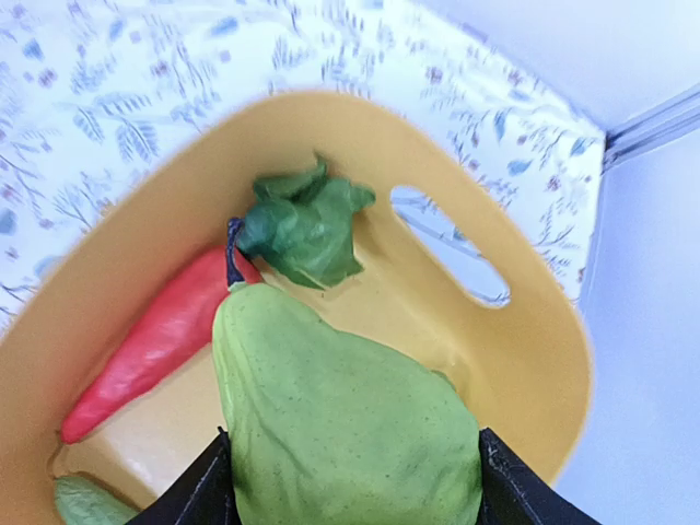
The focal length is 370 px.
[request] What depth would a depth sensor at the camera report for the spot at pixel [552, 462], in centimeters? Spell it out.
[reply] Fourteen centimetres.
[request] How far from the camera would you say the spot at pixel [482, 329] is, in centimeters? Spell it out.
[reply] Twenty-one centimetres.
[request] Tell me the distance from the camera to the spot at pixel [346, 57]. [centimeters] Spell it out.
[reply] Twenty-seven centimetres.
